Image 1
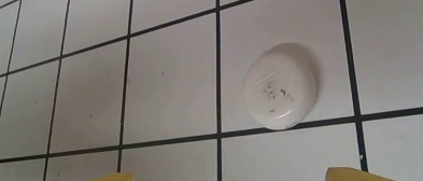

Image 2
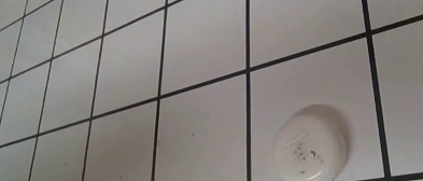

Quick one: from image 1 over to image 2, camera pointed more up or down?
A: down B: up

B

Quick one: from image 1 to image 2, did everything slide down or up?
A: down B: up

A

